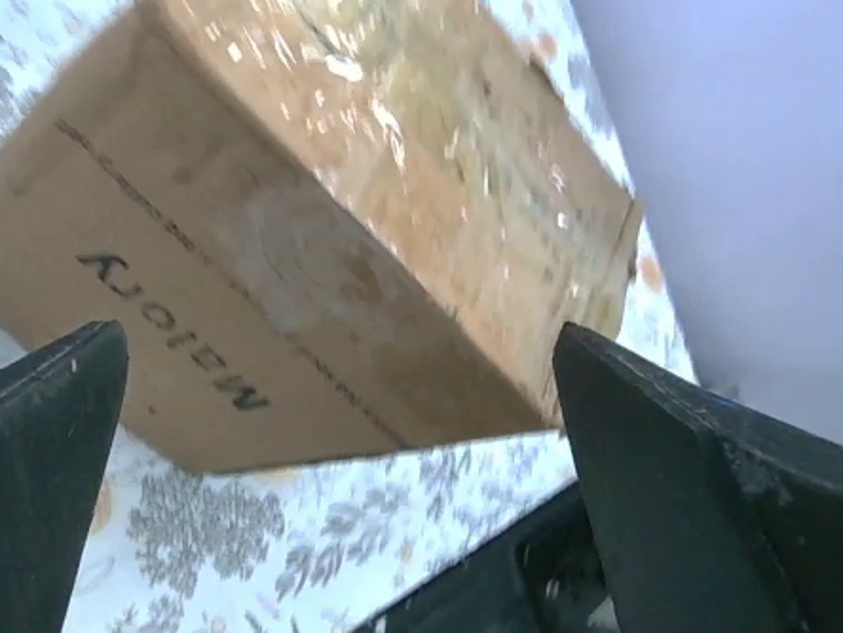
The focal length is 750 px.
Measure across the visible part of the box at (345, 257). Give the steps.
True size ≈ 15.5 cm
Opposite edges: (113, 22), (517, 432)
Size in pixels = √((517 - 113)² + (432 - 22)²) = 576 px
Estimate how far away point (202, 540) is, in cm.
35.9
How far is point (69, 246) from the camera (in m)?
0.246
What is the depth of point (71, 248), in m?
0.246
